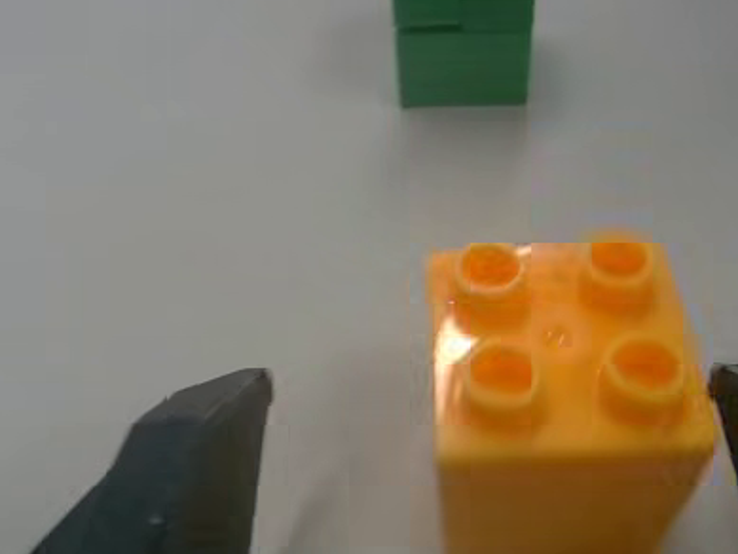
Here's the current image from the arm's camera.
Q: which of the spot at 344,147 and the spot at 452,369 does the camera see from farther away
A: That's the spot at 344,147.
